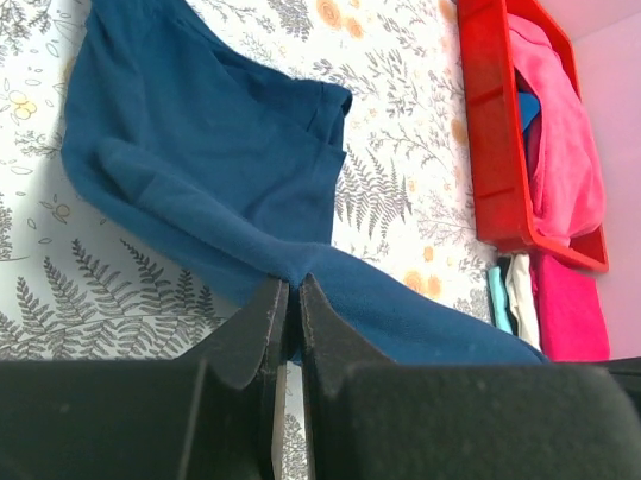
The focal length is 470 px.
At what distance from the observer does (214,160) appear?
13.57 inches

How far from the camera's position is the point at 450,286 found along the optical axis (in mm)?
568

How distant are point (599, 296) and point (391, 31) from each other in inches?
21.07

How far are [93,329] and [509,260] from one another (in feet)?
1.820

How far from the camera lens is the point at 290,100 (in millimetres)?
394

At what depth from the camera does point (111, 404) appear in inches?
1.23

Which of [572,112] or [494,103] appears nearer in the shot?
[494,103]

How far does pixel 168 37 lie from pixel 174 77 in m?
0.030

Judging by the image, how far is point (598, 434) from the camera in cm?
3.2

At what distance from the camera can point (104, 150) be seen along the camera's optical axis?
0.266 m

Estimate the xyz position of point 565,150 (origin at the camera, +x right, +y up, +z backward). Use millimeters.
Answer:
(350, 129, -679)

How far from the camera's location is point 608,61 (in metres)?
0.825

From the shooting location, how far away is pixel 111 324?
282 millimetres

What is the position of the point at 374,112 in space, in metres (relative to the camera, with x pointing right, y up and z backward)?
(0.060, 0.143, -0.521)

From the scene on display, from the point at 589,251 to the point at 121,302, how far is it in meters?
0.741

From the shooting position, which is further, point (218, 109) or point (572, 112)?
point (572, 112)

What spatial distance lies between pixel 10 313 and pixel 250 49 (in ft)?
0.933

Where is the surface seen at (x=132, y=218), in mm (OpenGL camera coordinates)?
(-104, 12, -253)

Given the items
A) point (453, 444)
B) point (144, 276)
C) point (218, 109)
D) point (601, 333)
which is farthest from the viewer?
point (601, 333)

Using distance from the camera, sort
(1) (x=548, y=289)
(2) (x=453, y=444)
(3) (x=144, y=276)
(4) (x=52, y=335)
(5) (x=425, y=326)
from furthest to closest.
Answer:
(1) (x=548, y=289)
(3) (x=144, y=276)
(4) (x=52, y=335)
(5) (x=425, y=326)
(2) (x=453, y=444)

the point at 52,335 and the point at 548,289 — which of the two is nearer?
the point at 52,335

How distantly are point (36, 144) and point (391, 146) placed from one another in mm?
368

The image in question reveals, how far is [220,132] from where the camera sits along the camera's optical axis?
352 millimetres
